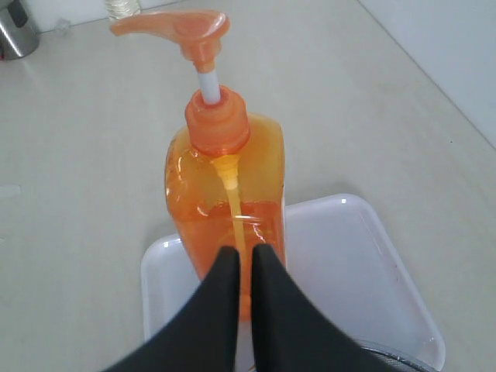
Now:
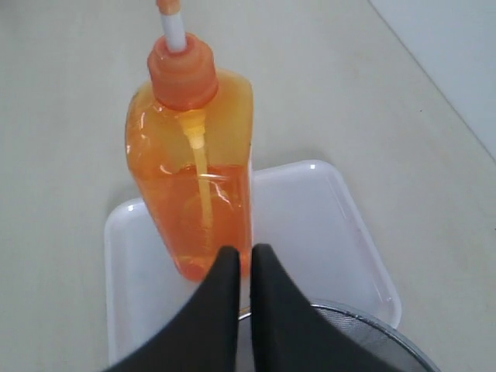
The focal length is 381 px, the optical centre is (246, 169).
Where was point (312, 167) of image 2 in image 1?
[344, 201]
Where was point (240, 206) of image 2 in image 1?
[274, 242]
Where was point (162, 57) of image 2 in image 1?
[199, 109]
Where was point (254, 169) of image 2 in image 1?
[286, 205]
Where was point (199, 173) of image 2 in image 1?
[234, 214]
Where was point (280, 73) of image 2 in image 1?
[308, 109]
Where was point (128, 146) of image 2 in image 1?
[167, 189]
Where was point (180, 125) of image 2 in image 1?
[215, 169]
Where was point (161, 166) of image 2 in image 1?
[198, 207]
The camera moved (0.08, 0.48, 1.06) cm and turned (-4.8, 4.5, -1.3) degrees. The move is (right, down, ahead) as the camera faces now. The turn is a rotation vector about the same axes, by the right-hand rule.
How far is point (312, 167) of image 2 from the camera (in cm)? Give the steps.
Match in image 1: (344, 201)
Lens distortion: small
Corrected for the turn = (344, 201) rotated by (4.8, -4.5, 1.3) degrees = (312, 171)
Disparity in y = 171 - 167 = 4 px, too small to triangulate
Depth: about 44.5 cm
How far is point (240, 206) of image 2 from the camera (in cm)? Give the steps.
Match in image 1: (274, 242)
Lens distortion: small
Corrected for the turn = (274, 242) rotated by (4.8, -4.5, 1.3) degrees = (243, 209)
Disparity in x = 243 - 240 = 3 px, too small to triangulate
Depth: about 24.8 cm
